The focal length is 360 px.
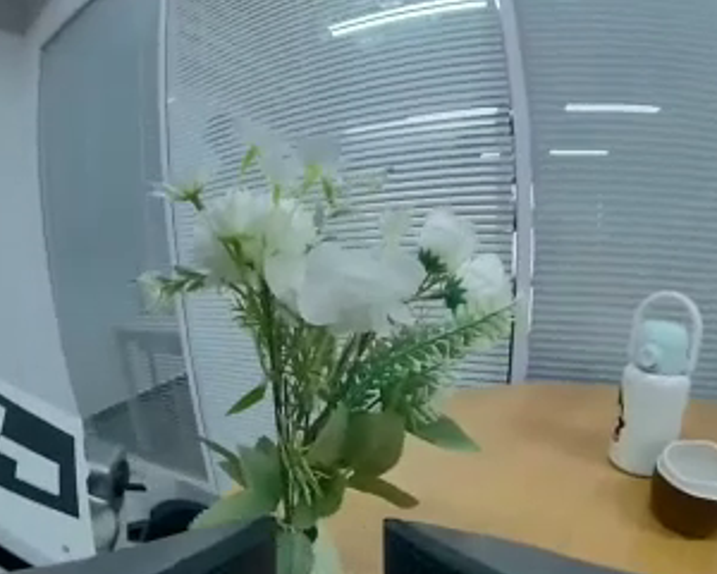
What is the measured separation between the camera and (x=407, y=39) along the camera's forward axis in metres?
0.842

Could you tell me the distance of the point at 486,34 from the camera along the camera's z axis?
0.777 metres

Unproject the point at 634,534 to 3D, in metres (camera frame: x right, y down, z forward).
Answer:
(0.281, 0.229, 0.260)

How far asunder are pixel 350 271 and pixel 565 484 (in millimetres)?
402

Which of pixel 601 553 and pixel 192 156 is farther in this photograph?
pixel 192 156

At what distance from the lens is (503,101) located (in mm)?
787

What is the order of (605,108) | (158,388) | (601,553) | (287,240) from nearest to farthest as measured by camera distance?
(287,240), (601,553), (605,108), (158,388)

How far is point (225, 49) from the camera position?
1.024 meters

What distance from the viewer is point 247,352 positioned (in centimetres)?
110.1

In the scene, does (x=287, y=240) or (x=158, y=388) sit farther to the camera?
(x=158, y=388)

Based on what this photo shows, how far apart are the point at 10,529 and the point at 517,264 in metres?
0.890

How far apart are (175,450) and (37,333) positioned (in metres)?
1.071

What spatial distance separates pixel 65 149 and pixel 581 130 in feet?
6.620

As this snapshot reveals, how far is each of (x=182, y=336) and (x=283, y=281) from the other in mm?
1210

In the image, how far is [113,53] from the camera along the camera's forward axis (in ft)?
4.043

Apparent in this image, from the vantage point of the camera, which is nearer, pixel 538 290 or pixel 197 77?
pixel 538 290

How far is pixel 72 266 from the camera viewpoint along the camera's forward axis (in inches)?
58.14

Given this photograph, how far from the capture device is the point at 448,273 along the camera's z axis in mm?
188

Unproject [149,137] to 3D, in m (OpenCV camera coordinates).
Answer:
(-0.744, -0.570, 1.183)

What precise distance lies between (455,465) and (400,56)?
91.0 cm

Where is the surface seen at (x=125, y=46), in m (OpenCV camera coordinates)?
(-0.905, -1.015, 1.200)

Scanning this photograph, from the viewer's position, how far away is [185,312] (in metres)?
1.185

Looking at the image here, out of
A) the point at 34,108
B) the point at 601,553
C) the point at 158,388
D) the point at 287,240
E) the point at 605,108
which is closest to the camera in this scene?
the point at 287,240
